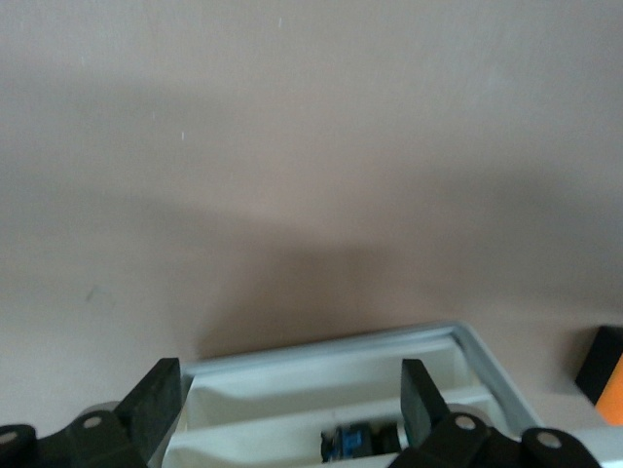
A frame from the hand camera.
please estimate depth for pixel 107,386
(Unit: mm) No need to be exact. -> 389
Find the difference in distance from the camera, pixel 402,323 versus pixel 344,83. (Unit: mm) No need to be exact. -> 82
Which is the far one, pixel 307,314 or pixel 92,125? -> pixel 307,314
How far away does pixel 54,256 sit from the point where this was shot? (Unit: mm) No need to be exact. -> 331
